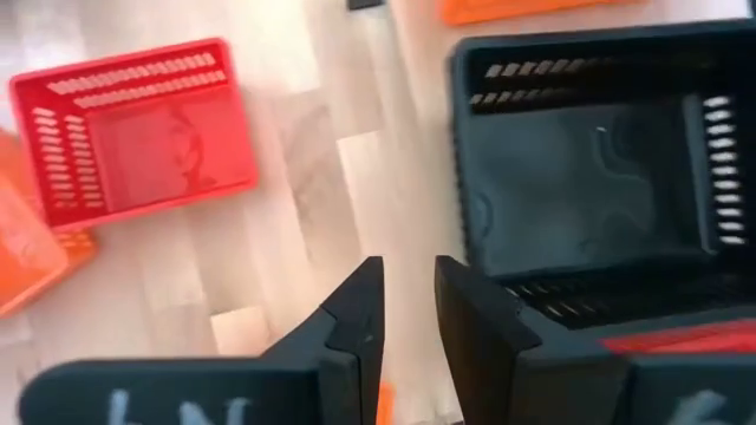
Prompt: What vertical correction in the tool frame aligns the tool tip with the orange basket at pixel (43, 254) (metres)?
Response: 0.089 m down

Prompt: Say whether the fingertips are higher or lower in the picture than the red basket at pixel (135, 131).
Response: lower

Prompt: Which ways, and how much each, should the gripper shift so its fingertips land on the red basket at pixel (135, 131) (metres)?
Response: 0.220 m to the left / 0.008 m up / 0.236 m forward

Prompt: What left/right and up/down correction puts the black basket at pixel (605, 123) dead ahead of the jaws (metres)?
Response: 0.204 m to the right / 0.011 m up

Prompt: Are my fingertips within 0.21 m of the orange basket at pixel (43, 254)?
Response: nope

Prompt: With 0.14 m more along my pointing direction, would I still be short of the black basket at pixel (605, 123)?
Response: yep

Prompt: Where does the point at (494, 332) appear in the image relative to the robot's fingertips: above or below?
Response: below

